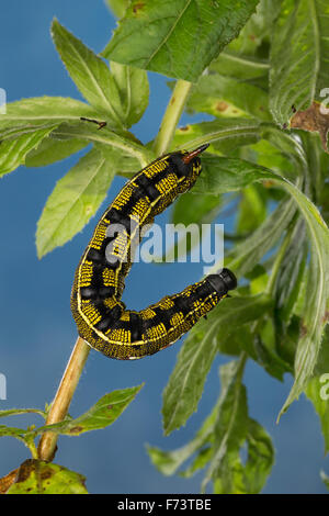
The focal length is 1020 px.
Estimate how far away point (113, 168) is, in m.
0.225
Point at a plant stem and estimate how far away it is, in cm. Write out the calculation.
Position in the image: (64, 397)
Edges: (42, 459), (83, 340)
Span in the image = sqrt((83 - 42)^2 + (459 - 340)^2) = 126 px
Physical span ≈ 2.4 cm
Depth = focal length * physical span / span in the image = 1020 * 2.4 / 126 = 19.4 cm
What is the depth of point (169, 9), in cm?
19.0
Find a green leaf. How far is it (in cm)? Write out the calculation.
Position in the image: (204, 356)
Edges: (163, 427), (247, 296)
Span in the image = sqrt((247 - 163)^2 + (427 - 296)^2) = 156 px
Physical span ≈ 3.6 cm
Depth = focal length * physical span / span in the image = 1020 * 3.6 / 156 = 23.5 cm
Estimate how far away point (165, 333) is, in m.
0.214
